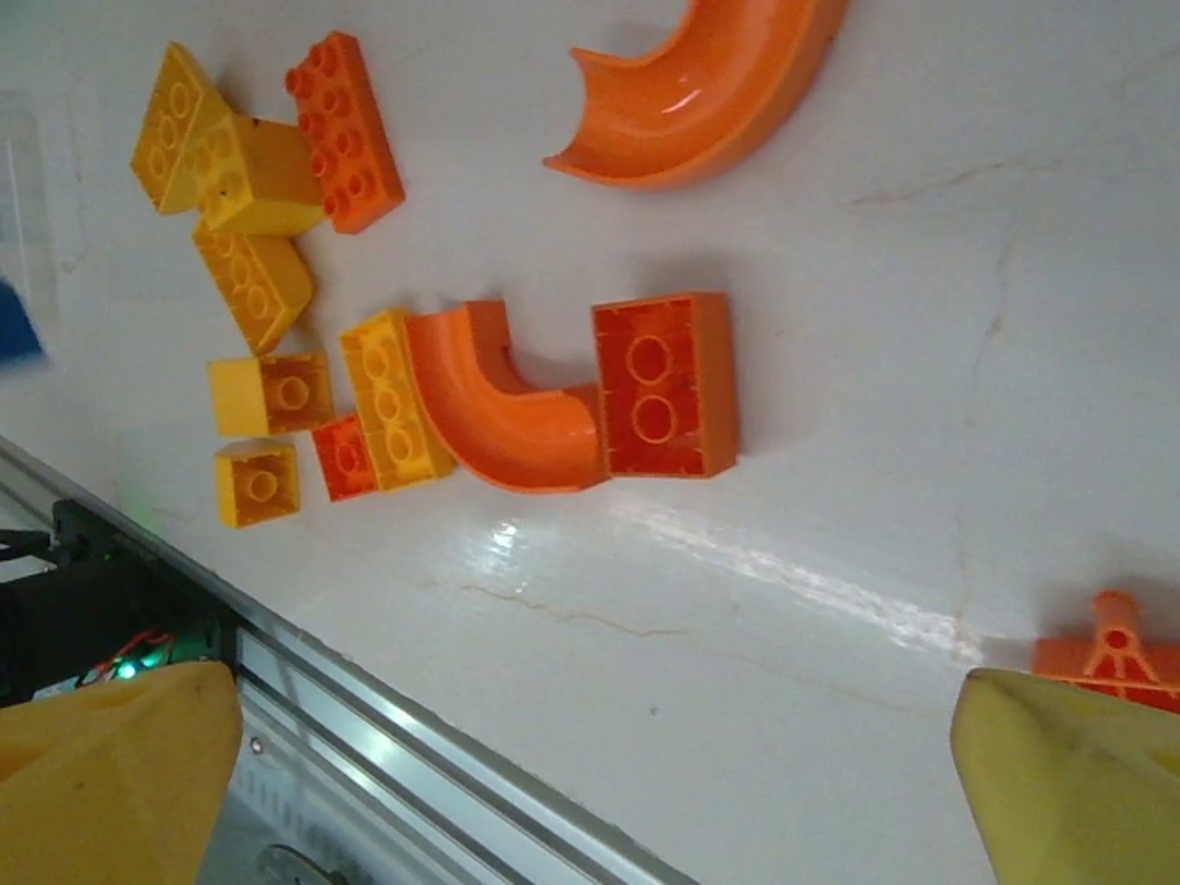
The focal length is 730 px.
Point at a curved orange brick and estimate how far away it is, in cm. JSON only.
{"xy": [526, 437], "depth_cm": 23.5}
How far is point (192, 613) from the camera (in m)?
0.393
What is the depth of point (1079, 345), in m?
0.156
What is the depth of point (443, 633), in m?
0.290
